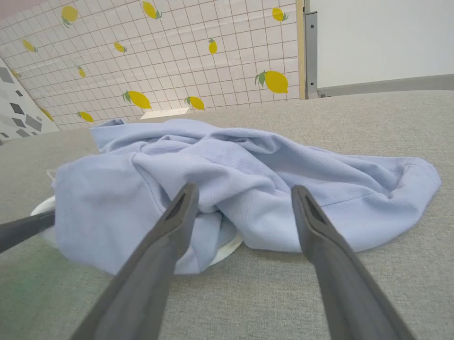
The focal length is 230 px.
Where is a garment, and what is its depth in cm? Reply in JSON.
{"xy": [117, 187], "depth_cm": 16.4}
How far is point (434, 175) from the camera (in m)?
0.214
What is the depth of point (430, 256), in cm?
17.4
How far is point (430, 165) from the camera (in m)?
0.219
